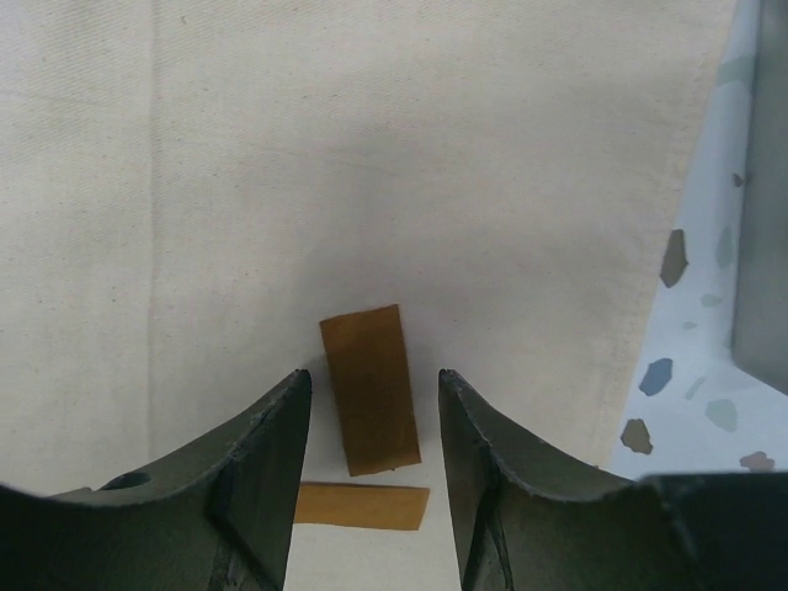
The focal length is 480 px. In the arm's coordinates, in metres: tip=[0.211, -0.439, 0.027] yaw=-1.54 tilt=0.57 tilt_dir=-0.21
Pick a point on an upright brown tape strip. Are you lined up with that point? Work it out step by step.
Upright brown tape strip: at (369, 388)
Where the gripper would land: (373, 369)
Offset right in the picture ~ -0.001 m
Offset up in the picture ~ -0.007 m
Picture right, in the arm's axes = (cos(yaw), sin(yaw)) = (cos(-1.54), sin(-1.54)) = (0.031, -1.000)
Picture up, in the arm's axes = (-sin(yaw), cos(yaw)) = (1.000, 0.031)
Move = offset right * picture right + offset up * picture up = -0.001 * (0.031, -1.000) + (-0.007) * (1.000, 0.031) = (-0.007, 0.001) m
New position = tip + move = (0.211, -0.439) + (-0.007, 0.001) = (0.204, -0.438) m
Distance to move = sqrt((-0.007)**2 + 0.001**2) = 0.007 m
Lined up (within 0.02 m)? 0.007 < 0.02, so yes
